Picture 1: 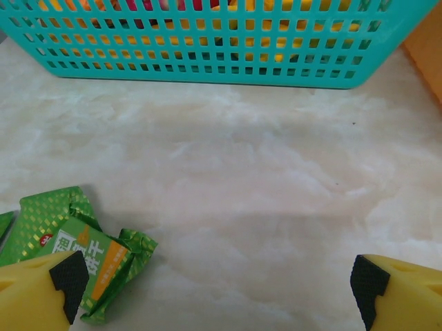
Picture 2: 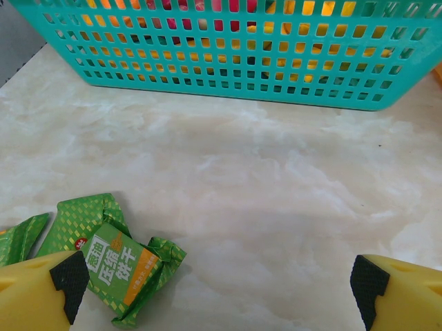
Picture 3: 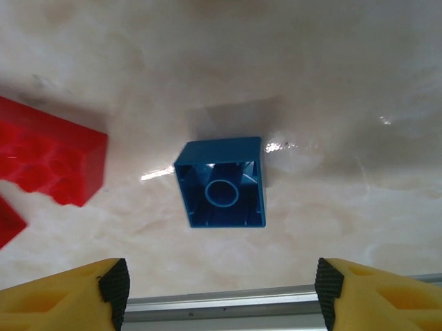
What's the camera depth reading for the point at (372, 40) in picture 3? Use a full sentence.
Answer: The point at (372, 40) in picture 3 appears at a camera distance of 92mm.
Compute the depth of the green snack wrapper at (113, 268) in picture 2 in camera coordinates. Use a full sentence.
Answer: The estimated depth of the green snack wrapper at (113, 268) in picture 2 from the camera is 137mm.
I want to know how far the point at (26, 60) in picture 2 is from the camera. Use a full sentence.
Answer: From where the picture was taken, the point at (26, 60) in picture 2 is about 367mm away.
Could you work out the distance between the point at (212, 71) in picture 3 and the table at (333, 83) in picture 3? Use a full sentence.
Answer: The point at (212, 71) in picture 3 and the table at (333, 83) in picture 3 are 45mm apart.
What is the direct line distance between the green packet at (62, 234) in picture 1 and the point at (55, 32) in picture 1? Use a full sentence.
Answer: Going straight from the green packet at (62, 234) in picture 1 to the point at (55, 32) in picture 1 covers 154mm.
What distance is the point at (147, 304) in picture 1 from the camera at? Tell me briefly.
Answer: The point at (147, 304) in picture 1 sits 135mm from the camera.
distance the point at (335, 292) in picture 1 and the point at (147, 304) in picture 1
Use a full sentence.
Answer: Measured in 3D, the distance from the point at (335, 292) in picture 1 to the point at (147, 304) in picture 1 is 94mm.
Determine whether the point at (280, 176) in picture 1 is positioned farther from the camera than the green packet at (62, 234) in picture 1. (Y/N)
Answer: Y.
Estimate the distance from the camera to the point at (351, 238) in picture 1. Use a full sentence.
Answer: From the look of it, the point at (351, 238) in picture 1 is 148mm from the camera.
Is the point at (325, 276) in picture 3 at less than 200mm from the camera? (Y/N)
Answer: Y.
